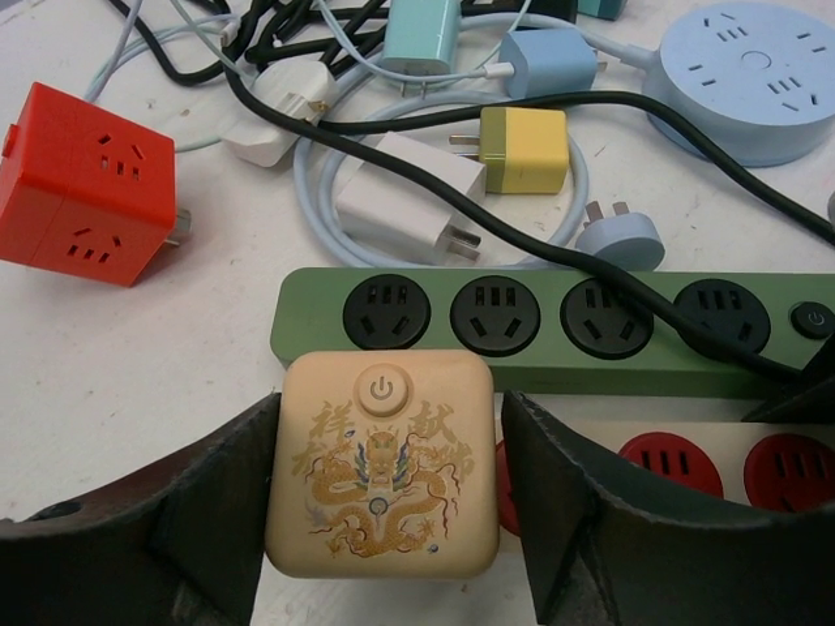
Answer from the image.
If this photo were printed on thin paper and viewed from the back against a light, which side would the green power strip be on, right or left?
left
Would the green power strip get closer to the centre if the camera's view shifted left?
no
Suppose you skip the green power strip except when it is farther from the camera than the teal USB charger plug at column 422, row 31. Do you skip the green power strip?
yes
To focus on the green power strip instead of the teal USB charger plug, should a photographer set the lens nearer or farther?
nearer
